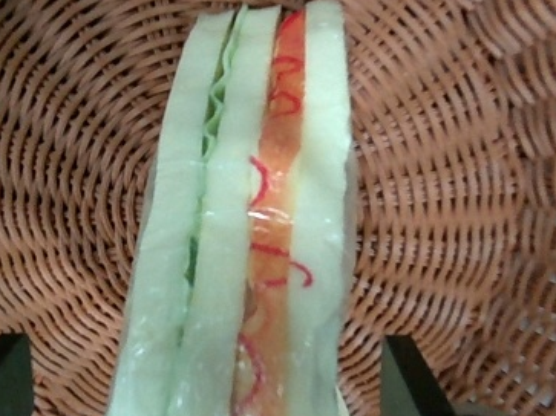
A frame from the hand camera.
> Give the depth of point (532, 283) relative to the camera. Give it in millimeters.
213 millimeters.
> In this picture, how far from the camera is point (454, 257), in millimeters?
222 millimeters.
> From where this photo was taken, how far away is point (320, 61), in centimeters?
16.6 centimeters.
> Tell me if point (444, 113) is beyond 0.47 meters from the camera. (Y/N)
N.
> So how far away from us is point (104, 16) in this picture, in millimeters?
198 millimeters.
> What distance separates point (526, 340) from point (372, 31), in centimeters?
11.9 centimeters.
